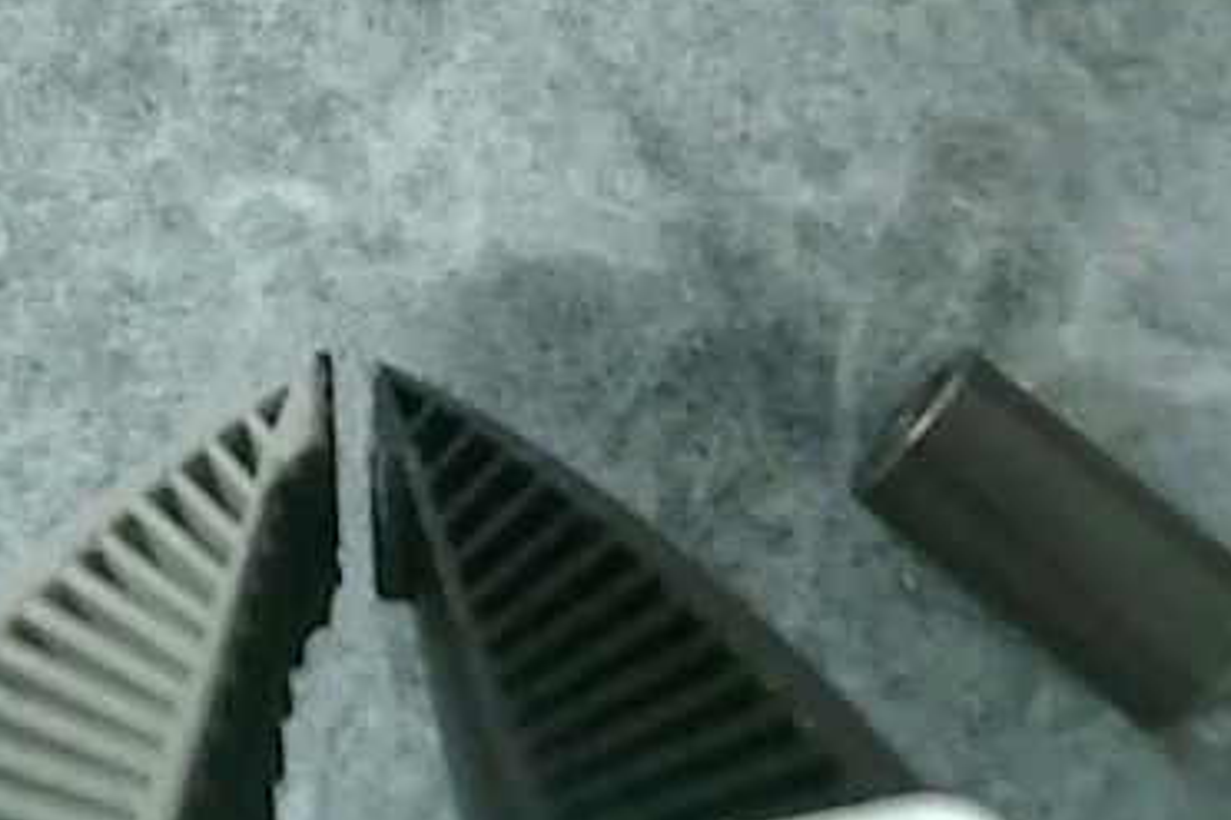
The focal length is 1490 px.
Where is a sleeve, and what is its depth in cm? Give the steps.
Position in the image: (1063, 539)
Edges: (1007, 618), (1124, 469)
Apparent size = √((1124 - 1007)² + (618 - 469)²) = 189 px
True size ≈ 1.6 cm
Distance from the camera = focal length · true size / apparent size = 1490 · 1.6 / 189 = 12.6 cm
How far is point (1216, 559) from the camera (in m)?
0.126
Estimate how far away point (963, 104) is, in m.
0.143
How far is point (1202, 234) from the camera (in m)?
0.140
